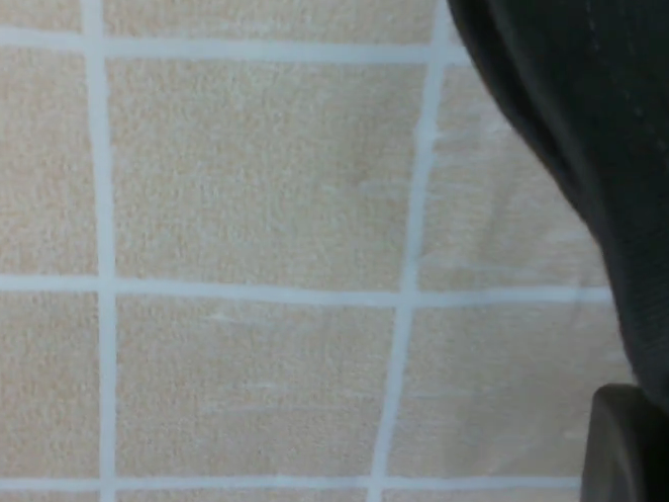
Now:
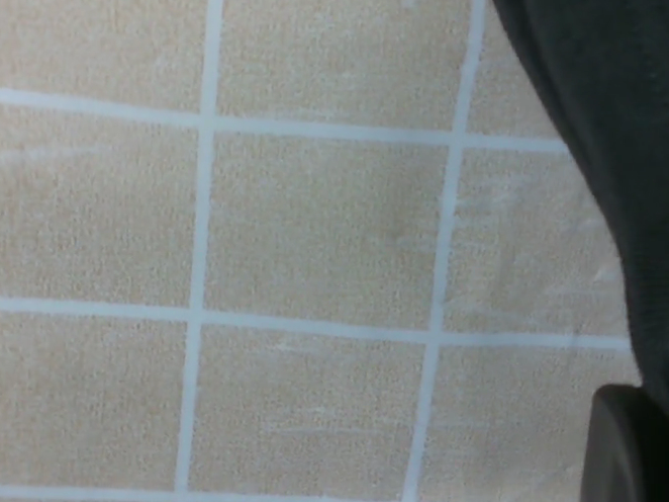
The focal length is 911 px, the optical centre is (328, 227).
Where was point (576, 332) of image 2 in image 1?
[583, 284]
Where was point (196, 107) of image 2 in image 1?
[76, 25]
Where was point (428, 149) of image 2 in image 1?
[397, 69]
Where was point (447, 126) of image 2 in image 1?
[424, 37]
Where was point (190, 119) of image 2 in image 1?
[70, 42]
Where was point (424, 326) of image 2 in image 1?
[395, 286]
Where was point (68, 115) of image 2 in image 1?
out of view
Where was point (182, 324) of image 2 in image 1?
[91, 295]
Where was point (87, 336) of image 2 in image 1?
out of view
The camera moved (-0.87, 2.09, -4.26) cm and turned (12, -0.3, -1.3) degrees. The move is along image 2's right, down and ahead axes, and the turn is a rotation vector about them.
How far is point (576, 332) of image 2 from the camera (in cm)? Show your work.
In image 1: (583, 284)
Lens distortion: small
Without the rotation = (583, 284) rotated by (-12, 0.3, 1.3) degrees = (594, 487)
Parallax in y = 487 - 332 = 155 px
Pixels from centre = 487 - 227 = 260 px
Depth = (focal length * move down - pixels from centre * move ahead) / parallax = (911 * 2.09 - 260 * (-4.26)) / 155 = (1903.99 - (-1107.6)) / 155 = 3011.59 / 155 = 19.4 cm
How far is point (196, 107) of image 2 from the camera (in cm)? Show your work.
In image 1: (76, 25)
Lens distortion: small
Without the rotation = (76, 25) rotated by (-12, 0.3, 1.3) degrees = (90, 214)
Parallax in y = 214 - 107 = 107 px
Pixels from centre = 214 - 227 = -13 px
Depth = (focal length * move down - pixels from centre * move ahead) / parallax = (911 * 2.09 - (-13) * (-4.26)) / 107 = (1903.99 - 55.38) / 107 = 1848.61 / 107 = 17.3 cm
